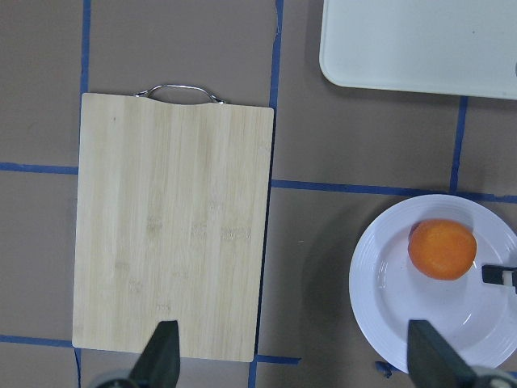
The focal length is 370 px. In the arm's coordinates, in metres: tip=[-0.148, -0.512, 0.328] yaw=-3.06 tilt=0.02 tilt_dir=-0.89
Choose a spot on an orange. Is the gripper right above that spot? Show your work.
Orange: at (442, 248)
Where the gripper would land: (273, 217)
Offset right in the image ~ 0.197 m
Offset up in the image ~ -0.031 m
Image right, in the arm's axes = (cos(yaw), sin(yaw)) = (cos(-3.06), sin(-3.06)) = (-0.997, -0.082)
Image up, in the arm's axes = (-sin(yaw), cos(yaw)) = (0.082, -0.997)
Move = offset right * image right + offset up * image up = 0.197 * (-0.997, -0.082) + (-0.031) * (0.082, -0.997) = (-0.199, 0.015) m
New position = tip + move = (-0.148, -0.512) + (-0.199, 0.015) = (-0.347, -0.497) m
Distance to move = sqrt((-0.199)**2 + 0.015**2) = 0.200 m
Lined up (within 0.02 m)? 0.200 >= 0.02, so no
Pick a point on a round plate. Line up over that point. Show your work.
Round plate: at (472, 313)
Where the gripper would land: (273, 217)
Offset right in the image ~ 0.262 m
Offset up in the image ~ -0.129 m
Image right, in the arm's axes = (cos(yaw), sin(yaw)) = (cos(-3.06), sin(-3.06)) = (-0.997, -0.082)
Image up, in the arm's axes = (-sin(yaw), cos(yaw)) = (0.082, -0.997)
Move = offset right * image right + offset up * image up = 0.262 * (-0.997, -0.082) + (-0.129) * (0.082, -0.997) = (-0.272, 0.107) m
New position = tip + move = (-0.148, -0.512) + (-0.272, 0.107) = (-0.420, -0.405) m
Distance to move = sqrt((-0.272)**2 + 0.107**2) = 0.292 m
Lined up before moving (within 0.02 m)? 0.292 >= 0.02, so no
